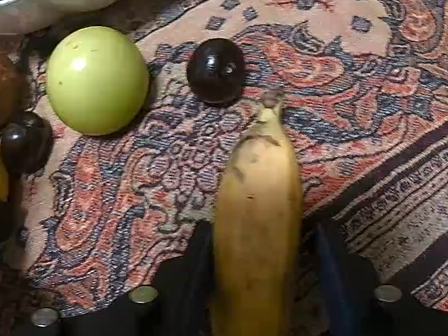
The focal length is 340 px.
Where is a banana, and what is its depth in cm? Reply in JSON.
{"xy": [256, 246], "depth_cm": 10.3}
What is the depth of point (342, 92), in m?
0.152
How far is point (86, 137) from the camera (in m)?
0.151
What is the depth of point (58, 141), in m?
0.150
